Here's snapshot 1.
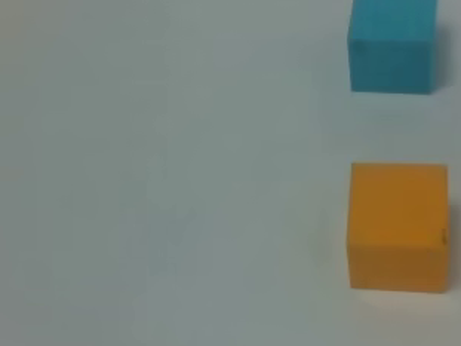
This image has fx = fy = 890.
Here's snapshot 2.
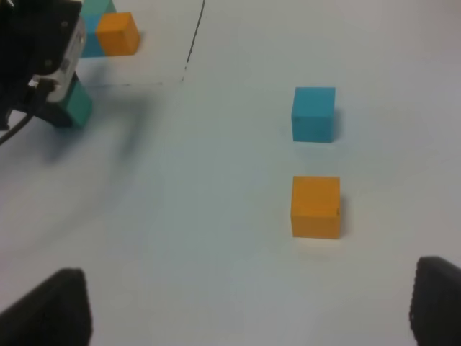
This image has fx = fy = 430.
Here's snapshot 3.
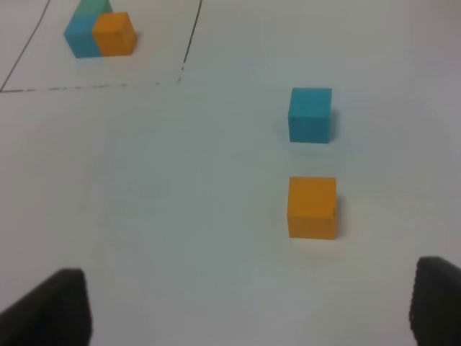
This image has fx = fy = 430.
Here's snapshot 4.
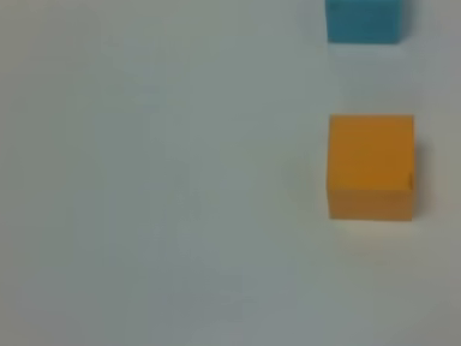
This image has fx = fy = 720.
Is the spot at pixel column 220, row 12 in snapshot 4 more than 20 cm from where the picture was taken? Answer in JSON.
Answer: {"answer": true}
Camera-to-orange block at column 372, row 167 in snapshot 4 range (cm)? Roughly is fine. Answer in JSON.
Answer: {"answer_cm": 33}
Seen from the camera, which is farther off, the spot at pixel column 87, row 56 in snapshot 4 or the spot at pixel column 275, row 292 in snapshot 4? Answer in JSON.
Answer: {"answer": "spot at pixel column 87, row 56 in snapshot 4"}
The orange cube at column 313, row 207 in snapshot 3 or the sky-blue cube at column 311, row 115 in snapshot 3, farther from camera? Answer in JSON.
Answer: {"answer": "sky-blue cube"}
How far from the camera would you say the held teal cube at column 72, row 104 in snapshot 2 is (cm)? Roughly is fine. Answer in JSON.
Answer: {"answer_cm": 47}
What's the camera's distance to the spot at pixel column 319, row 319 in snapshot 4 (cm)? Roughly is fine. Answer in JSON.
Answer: {"answer_cm": 33}
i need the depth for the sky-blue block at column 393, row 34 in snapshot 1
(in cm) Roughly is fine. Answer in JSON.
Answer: {"answer_cm": 41}
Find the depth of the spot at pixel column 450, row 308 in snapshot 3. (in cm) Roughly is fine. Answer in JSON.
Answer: {"answer_cm": 10}
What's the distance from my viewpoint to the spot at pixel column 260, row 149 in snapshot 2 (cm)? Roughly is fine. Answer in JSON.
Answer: {"answer_cm": 44}
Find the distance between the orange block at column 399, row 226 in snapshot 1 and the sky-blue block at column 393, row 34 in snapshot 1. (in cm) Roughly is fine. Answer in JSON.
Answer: {"answer_cm": 10}
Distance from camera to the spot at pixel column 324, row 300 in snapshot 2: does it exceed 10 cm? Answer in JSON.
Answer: {"answer": true}
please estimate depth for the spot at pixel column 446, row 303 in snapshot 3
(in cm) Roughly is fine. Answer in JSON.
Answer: {"answer_cm": 10}
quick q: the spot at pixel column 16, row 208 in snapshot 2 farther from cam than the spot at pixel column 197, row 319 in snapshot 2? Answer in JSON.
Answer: {"answer": true}
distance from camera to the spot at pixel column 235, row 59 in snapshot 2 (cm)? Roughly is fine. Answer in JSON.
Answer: {"answer_cm": 52}
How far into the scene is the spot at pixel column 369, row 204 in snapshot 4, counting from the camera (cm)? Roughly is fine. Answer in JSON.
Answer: {"answer_cm": 34}
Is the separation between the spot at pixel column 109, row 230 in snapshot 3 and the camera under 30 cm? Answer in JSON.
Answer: {"answer": false}
